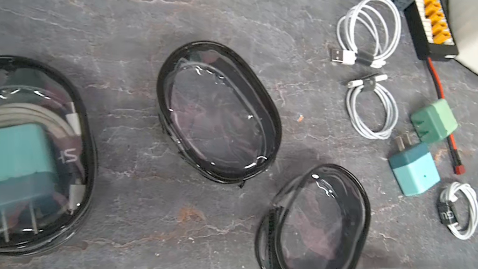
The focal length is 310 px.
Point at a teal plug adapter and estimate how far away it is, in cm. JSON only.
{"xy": [413, 166], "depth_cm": 33.0}
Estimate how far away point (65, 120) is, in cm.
19.9
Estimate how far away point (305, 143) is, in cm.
30.7
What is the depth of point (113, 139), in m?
0.229
